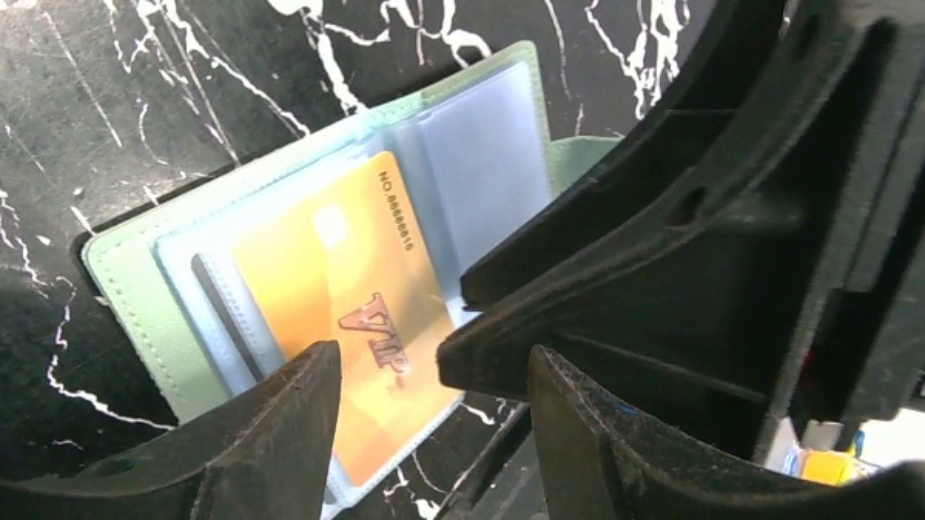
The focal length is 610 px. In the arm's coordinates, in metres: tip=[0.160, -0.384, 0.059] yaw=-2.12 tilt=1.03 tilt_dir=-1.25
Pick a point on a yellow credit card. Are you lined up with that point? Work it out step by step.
Yellow credit card: pixel (339, 267)
Where the gripper would land if it went straight down: (344, 337)
Error right in the picture: about 0.000 m
Error up in the picture: about 0.020 m
Picture right, in the arm's axes = (cos(yaw), sin(yaw)) = (cos(-2.12), sin(-2.12)) = (-0.522, -0.853)
Picture up, in the arm's axes = (-sin(yaw), cos(yaw)) = (0.853, -0.522)
Move = error right * picture right + error up * picture up = 0.000 * (-0.522, -0.853) + 0.020 * (0.853, -0.522) = (0.017, -0.010) m
Goal = tip + move = (0.160, -0.384) + (0.017, -0.010) = (0.177, -0.394) m
Length of the move = sqrt(0.017^2 + (-0.010)^2) = 0.01972 m
Lined up (within 0.02 m)? 0.01972 < 0.02, so yes
